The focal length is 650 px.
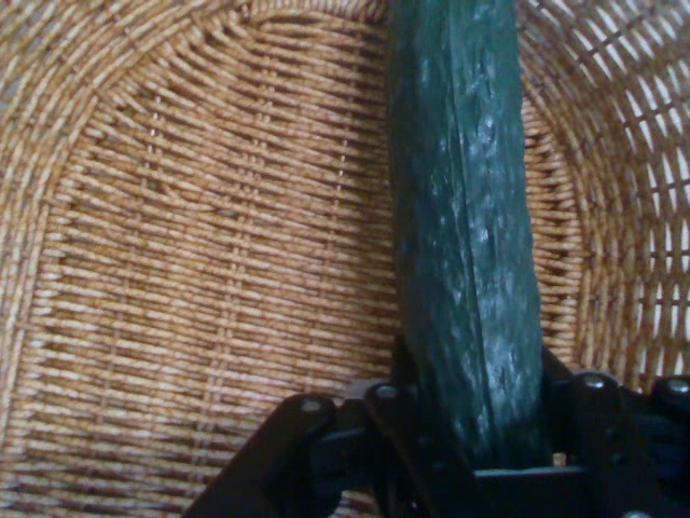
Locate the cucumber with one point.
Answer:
(464,237)

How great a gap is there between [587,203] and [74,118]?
16.7 centimetres

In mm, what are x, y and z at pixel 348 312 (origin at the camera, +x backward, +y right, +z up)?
(-210, 1, -18)

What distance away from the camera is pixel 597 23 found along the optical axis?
210 millimetres

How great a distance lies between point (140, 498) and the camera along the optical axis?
19.7 centimetres

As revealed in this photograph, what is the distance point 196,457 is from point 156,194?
0.083 meters

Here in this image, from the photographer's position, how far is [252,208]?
0.690 feet

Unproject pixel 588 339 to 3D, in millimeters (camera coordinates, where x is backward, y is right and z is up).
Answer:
(-216, 80, -27)

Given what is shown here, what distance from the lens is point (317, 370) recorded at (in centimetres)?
20.7

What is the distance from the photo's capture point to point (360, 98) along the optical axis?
0.216 meters

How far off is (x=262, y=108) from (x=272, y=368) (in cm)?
8.4

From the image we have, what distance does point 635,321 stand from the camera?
211 millimetres

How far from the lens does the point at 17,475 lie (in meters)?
0.194

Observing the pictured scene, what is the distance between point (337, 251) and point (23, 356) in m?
0.100

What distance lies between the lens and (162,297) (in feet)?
0.674
